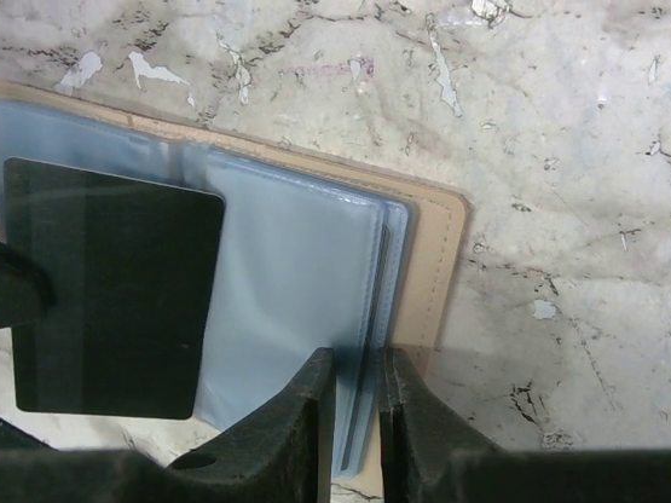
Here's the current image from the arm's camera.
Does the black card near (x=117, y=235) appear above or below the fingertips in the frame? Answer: Above.
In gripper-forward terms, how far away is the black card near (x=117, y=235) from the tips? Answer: 2.7 centimeters.
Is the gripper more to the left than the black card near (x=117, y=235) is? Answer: No.
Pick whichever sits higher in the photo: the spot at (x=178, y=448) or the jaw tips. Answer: The jaw tips.
